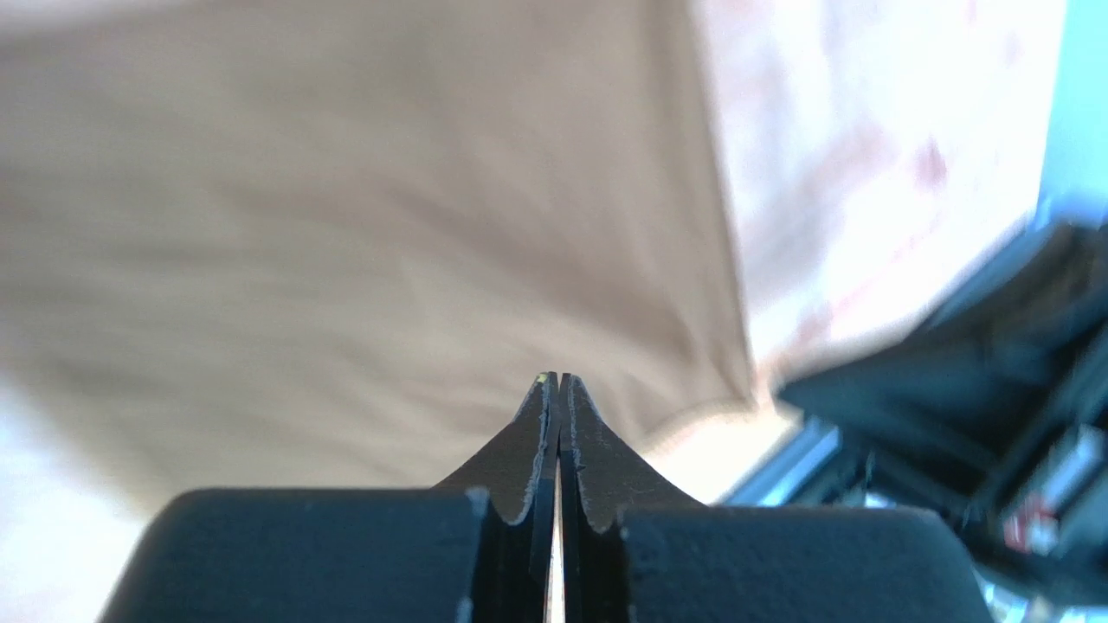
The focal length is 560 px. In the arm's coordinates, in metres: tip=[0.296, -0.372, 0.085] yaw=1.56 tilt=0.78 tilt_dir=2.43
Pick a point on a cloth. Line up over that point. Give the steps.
Cloth: at (363, 234)
Where the gripper would land: (452, 315)
Gap right in the image: about -0.029 m
Gap up in the image: about 0.034 m
Image right, in the arm's axes = (cos(yaw), sin(yaw)) = (cos(1.56), sin(1.56)) = (0.011, 1.000)
Image up, in the arm's axes = (-sin(yaw), cos(yaw)) = (-1.000, 0.011)
Move = gap right * image right + gap up * image up = -0.029 * (0.011, 1.000) + 0.034 * (-1.000, 0.011) = (-0.034, -0.029) m
New position = tip + move = (0.296, -0.372) + (-0.034, -0.029) = (0.262, -0.401) m
Length of the move = sqrt((-0.034)^2 + (-0.029)^2) = 0.045 m
Lined up before moving (within 0.02 m)? 0.045 >= 0.02, so no
